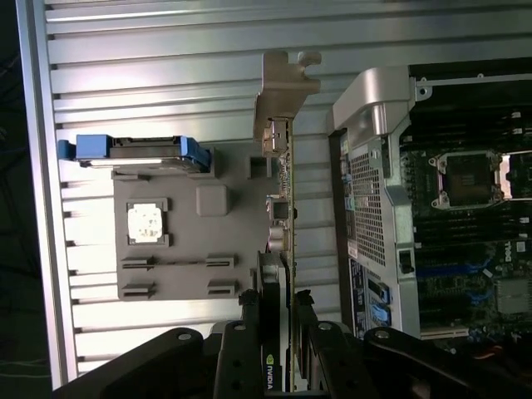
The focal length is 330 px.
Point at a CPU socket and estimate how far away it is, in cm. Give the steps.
Position in the image: (468, 184)
Opposite edges: (438, 181), (497, 178)
Size in pixels = sqrt((497 - 438)^2 + (181 - 178)^2) = 59 px
Physical size ≈ 8.1 cm
Depth = focal length * physical size / size in pixels = 330 * 8.1 / 59 = 45.3 cm
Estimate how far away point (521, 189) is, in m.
0.433
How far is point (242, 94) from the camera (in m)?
0.445
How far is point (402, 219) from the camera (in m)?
0.279
